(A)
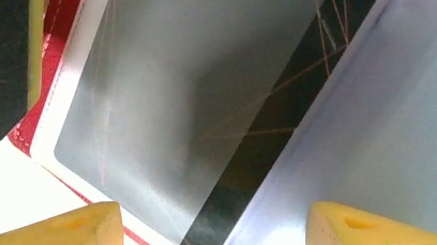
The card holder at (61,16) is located 2.8 in from the end effector's fingertips.
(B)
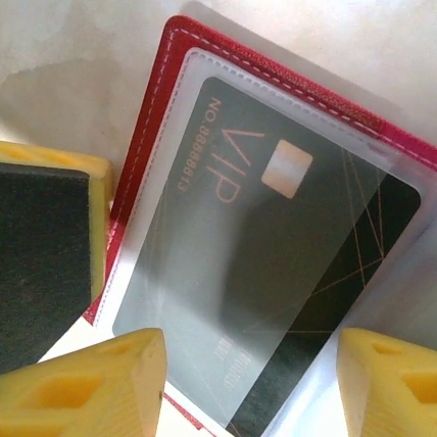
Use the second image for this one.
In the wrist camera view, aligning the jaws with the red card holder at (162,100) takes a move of 1.0 in left and 1.9 in up.
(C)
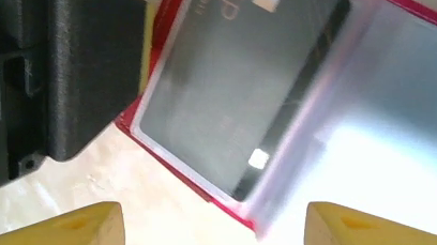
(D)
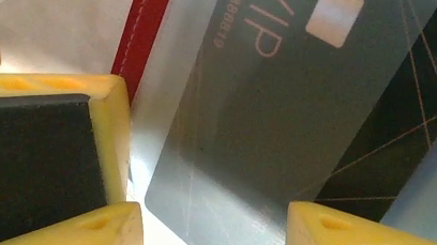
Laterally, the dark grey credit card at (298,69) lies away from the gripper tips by 0.7 in right.
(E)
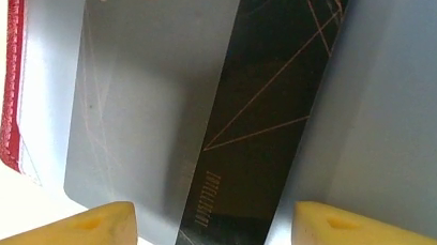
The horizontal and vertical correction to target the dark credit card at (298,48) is 0.6 in right and 1.6 in up.
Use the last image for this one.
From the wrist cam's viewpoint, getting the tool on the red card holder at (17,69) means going up.
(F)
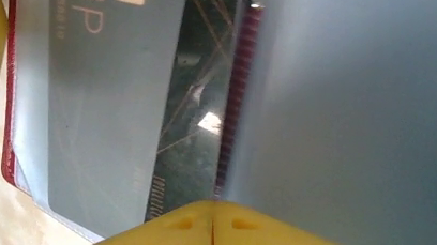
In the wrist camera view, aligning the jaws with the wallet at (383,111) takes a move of 1.3 in right and 1.1 in up.
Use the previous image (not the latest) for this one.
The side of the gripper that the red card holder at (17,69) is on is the left.
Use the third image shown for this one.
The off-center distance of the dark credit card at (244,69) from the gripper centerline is 0.5 in right.
